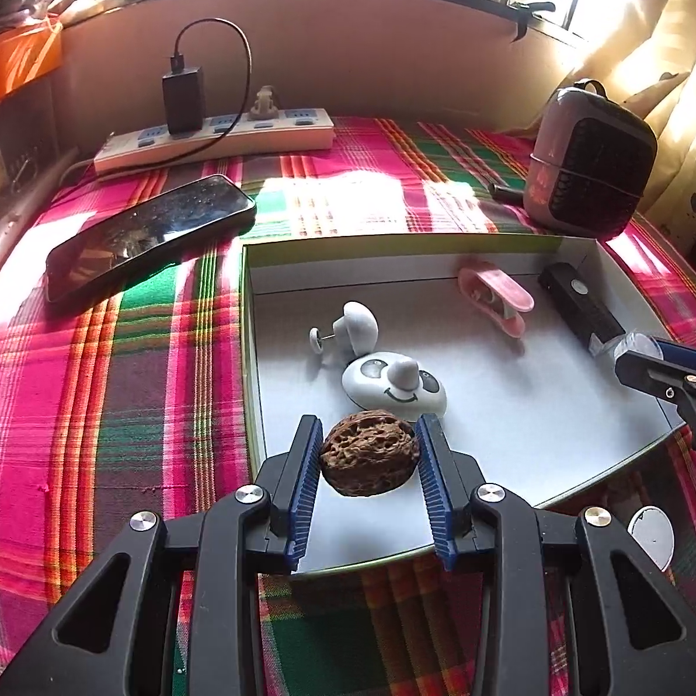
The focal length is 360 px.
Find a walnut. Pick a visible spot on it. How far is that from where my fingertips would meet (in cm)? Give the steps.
Where the fingertips would meet: pixel (366, 427), depth ≈ 13.1 cm
Walnut: pixel (372, 449), depth ≈ 10.2 cm
Ahead = object depth - fingertip depth = 10.2 - 13.1 = -2.9 cm
Right of the fingertips ≈ 0.2 cm
Down from the fingertips ≈ -0.1 cm
Straight-line distance = √(ahead² + right² + down²) = √((-2.9)² + 0.2² + (-0.1)²) = 2.9 cm
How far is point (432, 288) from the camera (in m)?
0.212
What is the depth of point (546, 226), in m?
0.282
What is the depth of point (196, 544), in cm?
6.3
